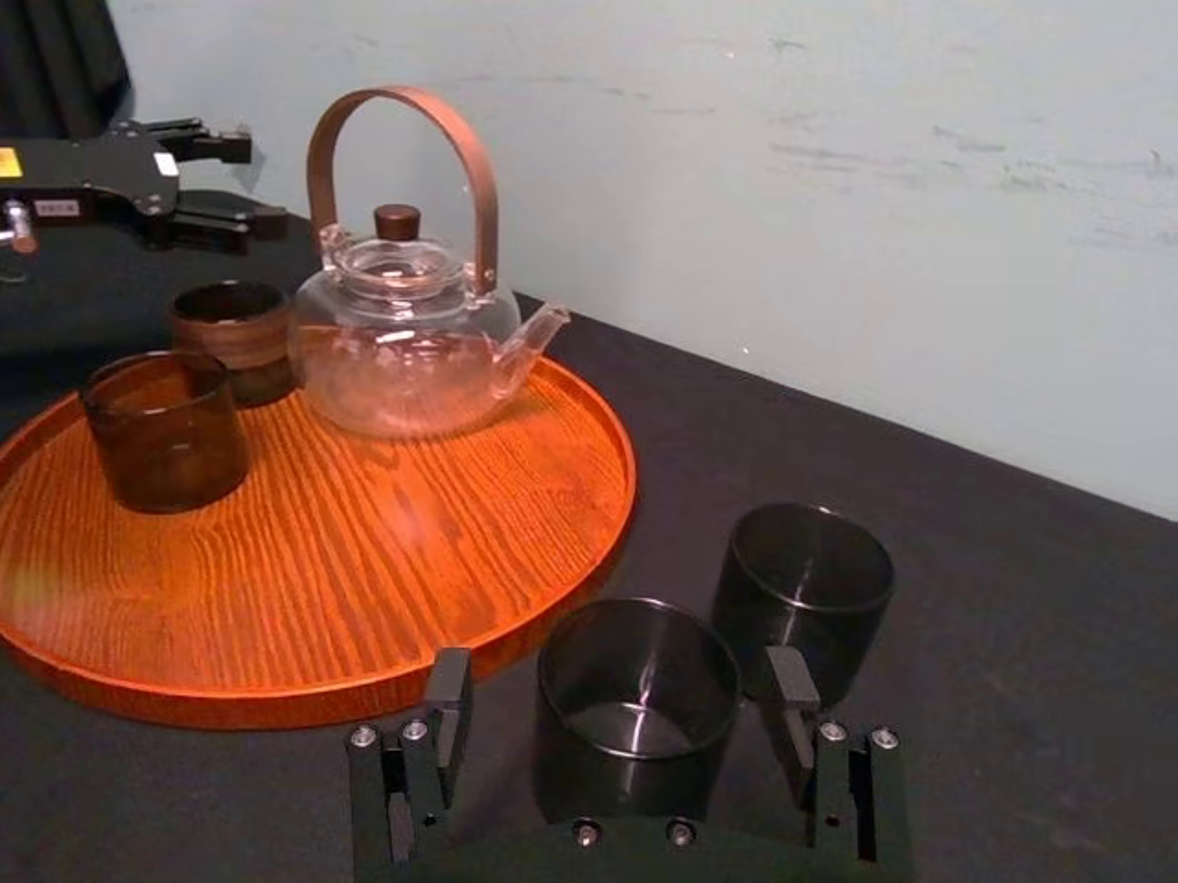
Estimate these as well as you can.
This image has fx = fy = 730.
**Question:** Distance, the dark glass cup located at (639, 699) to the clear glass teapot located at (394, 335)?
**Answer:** 23.6 cm or so.

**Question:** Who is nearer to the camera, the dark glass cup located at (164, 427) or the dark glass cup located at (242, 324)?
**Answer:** The dark glass cup located at (164, 427) sits closer.

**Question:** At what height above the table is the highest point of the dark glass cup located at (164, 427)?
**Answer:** It reaches 6.2 cm.

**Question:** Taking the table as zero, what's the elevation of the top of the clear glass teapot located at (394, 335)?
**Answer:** Its top is 11.7 cm up.

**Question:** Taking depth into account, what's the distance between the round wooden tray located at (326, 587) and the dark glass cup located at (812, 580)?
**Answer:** Close to 21.6 cm.

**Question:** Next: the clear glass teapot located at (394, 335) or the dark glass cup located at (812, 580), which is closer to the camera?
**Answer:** It's the dark glass cup.

